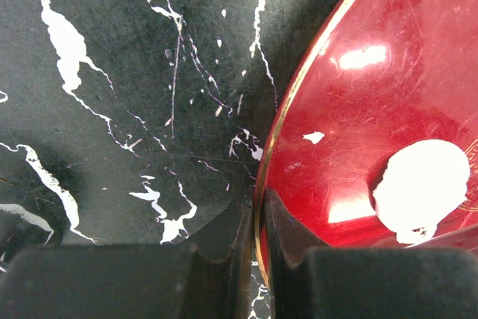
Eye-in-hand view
Sideways bump of the dough with the gripper: leading edge is left or right, camera view?

Right

Which half of the photo could be discarded by mistake without losing the dough, right or left?

Left

